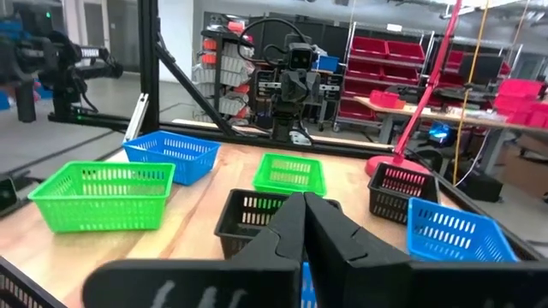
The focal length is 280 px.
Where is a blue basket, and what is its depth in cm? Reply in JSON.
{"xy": [199, 159], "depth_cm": 48.1}
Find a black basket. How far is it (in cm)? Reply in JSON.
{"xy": [398, 184], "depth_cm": 56.2}
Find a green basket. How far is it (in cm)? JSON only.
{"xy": [82, 198], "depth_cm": 31.8}
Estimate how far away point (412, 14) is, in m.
4.237
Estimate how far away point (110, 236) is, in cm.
34.4
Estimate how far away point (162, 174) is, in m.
0.436
